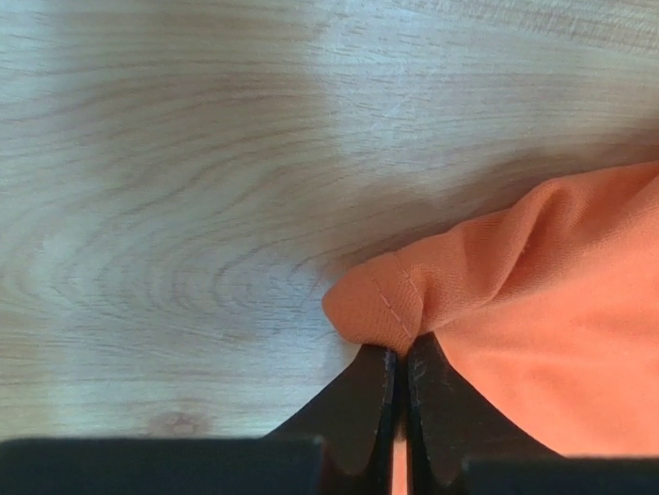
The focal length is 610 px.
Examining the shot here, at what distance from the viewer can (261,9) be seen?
10.2cm

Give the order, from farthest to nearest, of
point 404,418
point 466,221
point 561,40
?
point 466,221, point 561,40, point 404,418

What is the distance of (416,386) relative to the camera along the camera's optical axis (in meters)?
0.097

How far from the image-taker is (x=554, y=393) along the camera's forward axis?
6.79 inches

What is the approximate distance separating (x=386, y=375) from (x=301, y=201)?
42 mm

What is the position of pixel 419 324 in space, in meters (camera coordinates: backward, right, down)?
(-0.130, 0.020, 0.017)

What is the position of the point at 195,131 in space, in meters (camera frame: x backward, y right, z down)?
(-0.113, -0.024, -0.021)

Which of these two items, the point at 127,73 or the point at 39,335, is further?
the point at 39,335

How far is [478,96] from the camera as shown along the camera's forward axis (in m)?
0.119

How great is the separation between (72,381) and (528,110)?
0.117 m

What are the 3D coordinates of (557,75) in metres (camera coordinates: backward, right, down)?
(-0.120, 0.047, -0.035)

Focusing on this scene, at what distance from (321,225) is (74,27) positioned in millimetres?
58

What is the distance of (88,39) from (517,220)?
9.0 cm

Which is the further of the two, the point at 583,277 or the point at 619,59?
the point at 583,277

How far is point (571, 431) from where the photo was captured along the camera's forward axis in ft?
0.611

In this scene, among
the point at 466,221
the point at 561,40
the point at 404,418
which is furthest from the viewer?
the point at 466,221

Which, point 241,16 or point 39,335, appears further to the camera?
point 39,335

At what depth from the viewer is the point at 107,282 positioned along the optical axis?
0.426ft

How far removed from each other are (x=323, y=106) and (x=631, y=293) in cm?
9.6

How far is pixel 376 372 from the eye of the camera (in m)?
0.105

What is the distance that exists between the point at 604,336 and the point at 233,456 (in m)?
0.149

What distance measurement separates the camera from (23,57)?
100 mm

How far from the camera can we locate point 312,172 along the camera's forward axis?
0.123m
